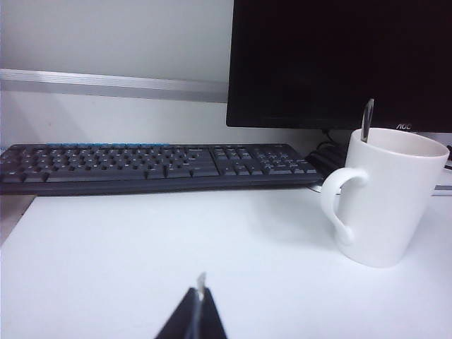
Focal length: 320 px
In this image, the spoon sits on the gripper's right.
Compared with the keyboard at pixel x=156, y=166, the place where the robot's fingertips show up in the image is lower.
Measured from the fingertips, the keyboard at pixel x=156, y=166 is 0.358 meters away.
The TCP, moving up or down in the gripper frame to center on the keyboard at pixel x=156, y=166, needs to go 0.128 meters down.
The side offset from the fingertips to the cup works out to 0.146 meters right.
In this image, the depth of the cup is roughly 0.291 meters.
